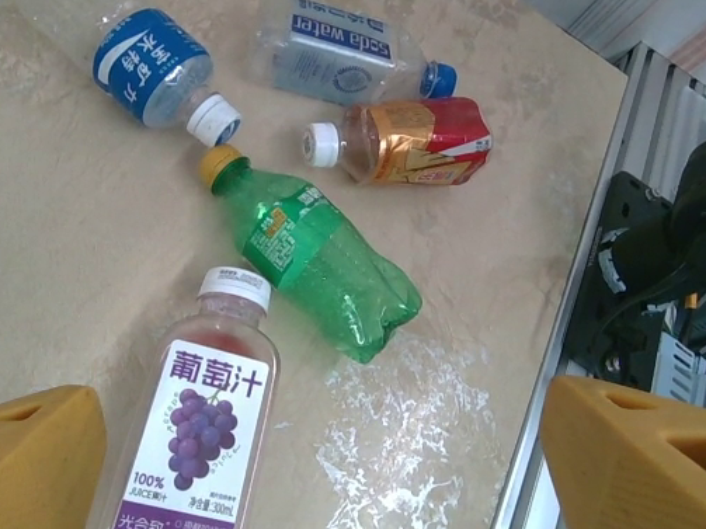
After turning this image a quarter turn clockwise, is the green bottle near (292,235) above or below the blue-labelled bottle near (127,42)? below
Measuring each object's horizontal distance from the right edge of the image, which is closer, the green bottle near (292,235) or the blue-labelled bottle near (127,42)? the green bottle
